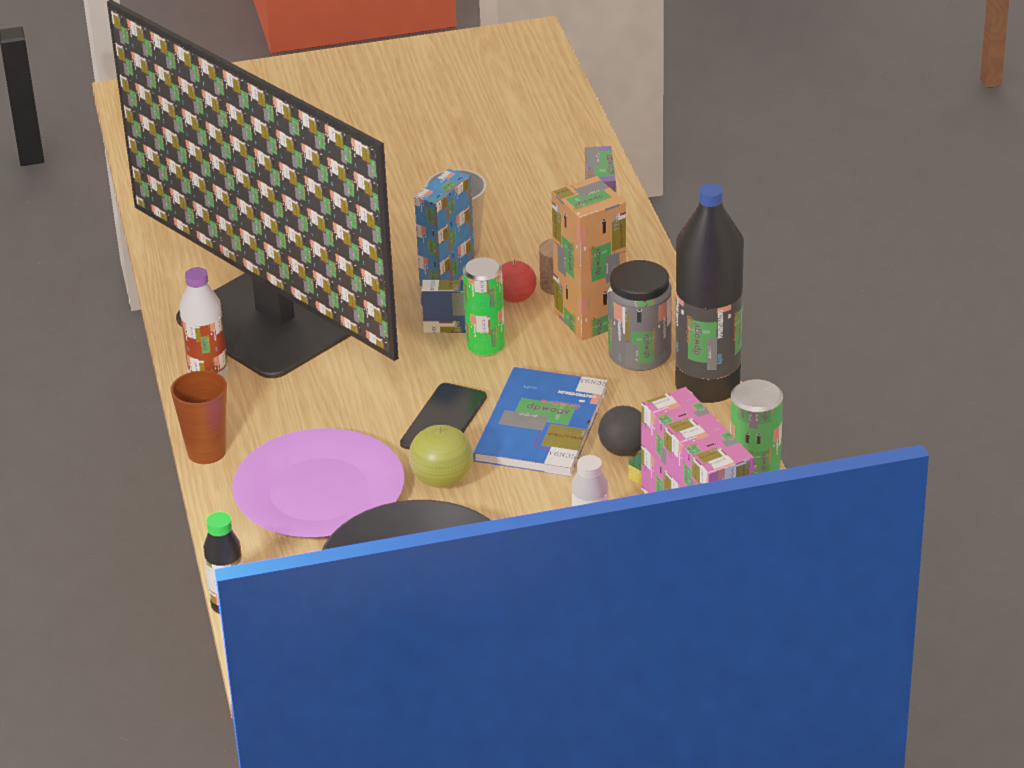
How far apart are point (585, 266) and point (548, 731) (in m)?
0.824

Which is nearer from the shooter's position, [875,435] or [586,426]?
[586,426]

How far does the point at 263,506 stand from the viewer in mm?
3508

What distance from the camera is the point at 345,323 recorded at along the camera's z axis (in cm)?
367.9

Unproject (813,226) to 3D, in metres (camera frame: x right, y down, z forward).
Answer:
(0.558, -0.291, 5.073)

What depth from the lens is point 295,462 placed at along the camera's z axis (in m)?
3.586

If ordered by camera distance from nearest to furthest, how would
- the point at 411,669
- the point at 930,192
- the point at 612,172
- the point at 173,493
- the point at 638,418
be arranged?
the point at 411,669 → the point at 638,418 → the point at 612,172 → the point at 173,493 → the point at 930,192

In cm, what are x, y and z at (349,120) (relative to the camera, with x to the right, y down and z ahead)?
(-25.3, -41.0, 426.8)

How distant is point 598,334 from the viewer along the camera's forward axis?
3.797m

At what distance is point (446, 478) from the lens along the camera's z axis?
3504 millimetres

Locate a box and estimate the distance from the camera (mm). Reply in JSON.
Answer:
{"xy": [444, 227], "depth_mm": 3777}

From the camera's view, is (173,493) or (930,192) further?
(930,192)

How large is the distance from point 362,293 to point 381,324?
0.157ft

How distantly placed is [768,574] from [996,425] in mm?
1635

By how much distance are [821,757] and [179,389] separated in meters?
0.968

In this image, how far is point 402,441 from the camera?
3609mm

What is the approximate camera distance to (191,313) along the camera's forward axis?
366.7 cm

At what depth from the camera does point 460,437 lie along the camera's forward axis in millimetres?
3514
